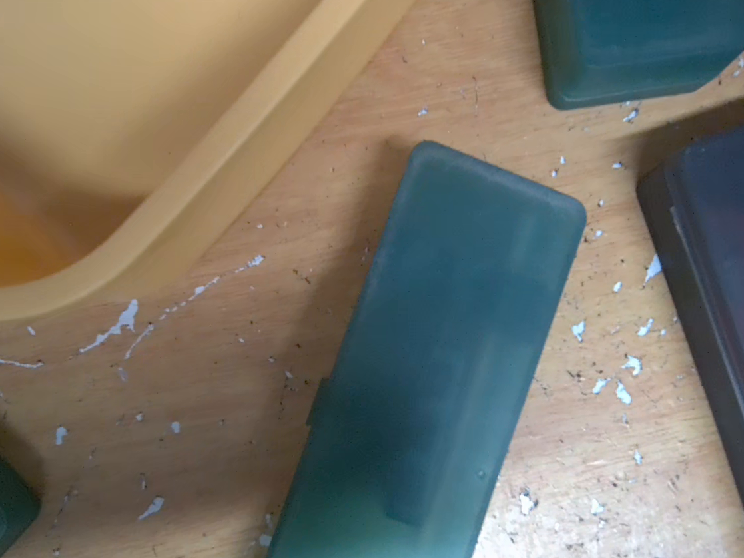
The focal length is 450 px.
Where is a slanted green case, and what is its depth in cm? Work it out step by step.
Pixel: (404, 423)
Opposite edges: (310, 418), (496, 481)
Size in pixels = √((496 − 310)² + (481 − 418)²) = 196 px
True size ≈ 6.9 cm
Distance = focal length × true size / size in pixels = 450 × 6.9 / 196 = 15.8 cm
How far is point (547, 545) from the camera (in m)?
0.18
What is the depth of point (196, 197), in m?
0.11
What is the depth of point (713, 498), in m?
0.18
